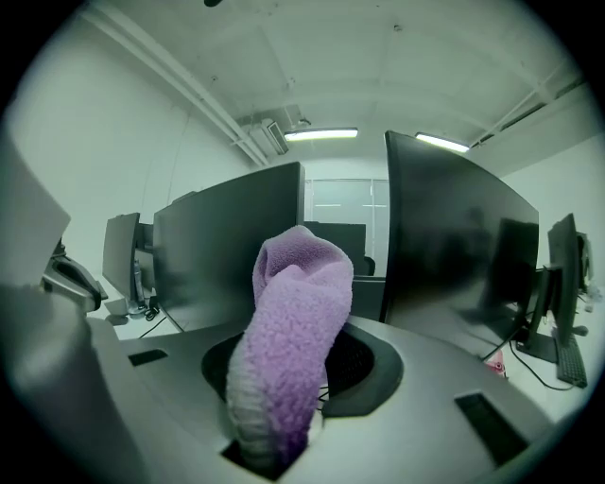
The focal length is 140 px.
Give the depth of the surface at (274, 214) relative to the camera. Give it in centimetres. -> 13.8 cm
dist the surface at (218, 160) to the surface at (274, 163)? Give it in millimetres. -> 1278 mm
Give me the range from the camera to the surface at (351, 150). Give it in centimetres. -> 264.6 cm
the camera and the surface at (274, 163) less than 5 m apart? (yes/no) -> Yes
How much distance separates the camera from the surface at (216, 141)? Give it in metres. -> 1.957 m
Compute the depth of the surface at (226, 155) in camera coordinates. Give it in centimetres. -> 226.1 cm
